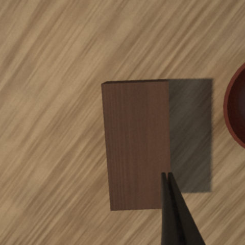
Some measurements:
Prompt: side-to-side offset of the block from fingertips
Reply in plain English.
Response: I'd say 0.7 inches to the left.

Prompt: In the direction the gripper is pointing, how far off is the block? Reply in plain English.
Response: 2.9 inches ahead.

